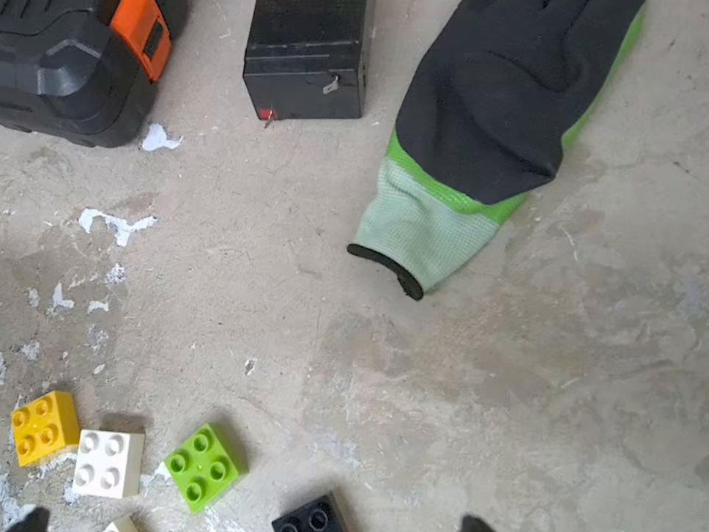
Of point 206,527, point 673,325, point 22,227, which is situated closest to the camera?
point 206,527

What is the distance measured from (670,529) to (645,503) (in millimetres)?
12

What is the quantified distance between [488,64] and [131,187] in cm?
23.6

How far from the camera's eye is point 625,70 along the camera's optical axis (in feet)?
1.077

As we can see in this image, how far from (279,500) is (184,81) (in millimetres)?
272

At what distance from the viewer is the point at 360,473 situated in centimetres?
26.9

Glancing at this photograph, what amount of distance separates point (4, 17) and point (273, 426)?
29.4 centimetres

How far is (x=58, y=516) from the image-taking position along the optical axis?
26.5cm

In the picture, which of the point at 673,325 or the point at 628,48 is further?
the point at 628,48

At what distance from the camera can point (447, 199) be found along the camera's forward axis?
28.3 cm

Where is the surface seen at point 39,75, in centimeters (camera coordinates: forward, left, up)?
(26.4, 18.9, 10.8)

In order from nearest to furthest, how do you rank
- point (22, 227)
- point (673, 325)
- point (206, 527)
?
1. point (206, 527)
2. point (673, 325)
3. point (22, 227)

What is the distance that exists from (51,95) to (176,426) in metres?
0.201

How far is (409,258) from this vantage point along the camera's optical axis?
0.908 feet

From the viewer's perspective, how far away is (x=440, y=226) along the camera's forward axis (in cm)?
28.8

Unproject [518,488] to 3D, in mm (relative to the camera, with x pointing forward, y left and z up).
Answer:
(266, -76, -101)

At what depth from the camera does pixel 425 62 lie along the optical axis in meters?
0.319

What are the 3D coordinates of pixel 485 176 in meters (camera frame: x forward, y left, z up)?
(0.284, -0.065, 0.044)

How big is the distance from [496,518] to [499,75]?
0.713 feet

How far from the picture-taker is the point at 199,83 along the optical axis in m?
0.346

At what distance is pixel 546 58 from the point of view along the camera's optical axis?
0.311m

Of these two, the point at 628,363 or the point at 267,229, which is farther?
the point at 267,229
